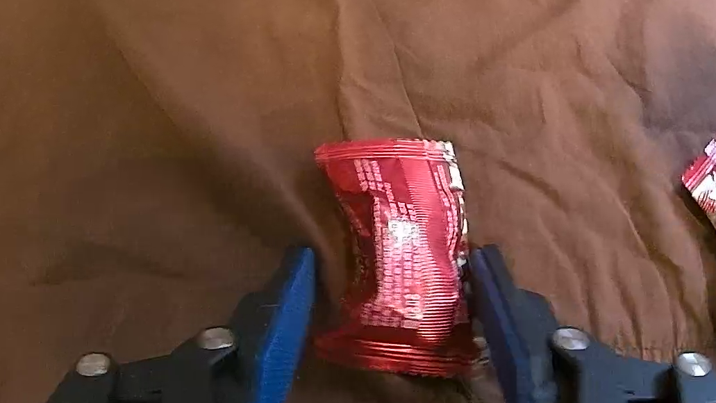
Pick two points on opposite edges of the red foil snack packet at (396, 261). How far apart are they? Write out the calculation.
True span ≈ 6.3 cm
Edge pixels: (396, 139), (396, 371)
Span in pixels = 371 - 139 = 232 px
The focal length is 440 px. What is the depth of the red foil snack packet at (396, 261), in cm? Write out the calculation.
Depth = focal length × true span / span in pixels = 440 × 6.3 / 232 = 11.9 cm
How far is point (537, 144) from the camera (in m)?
0.158
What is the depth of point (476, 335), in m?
0.106
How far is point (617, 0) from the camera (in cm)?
20.2
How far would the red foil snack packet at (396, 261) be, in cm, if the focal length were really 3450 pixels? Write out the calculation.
Depth = focal length × true span / span in pixels = 3450 × 6.3 / 232 = 93.7 cm
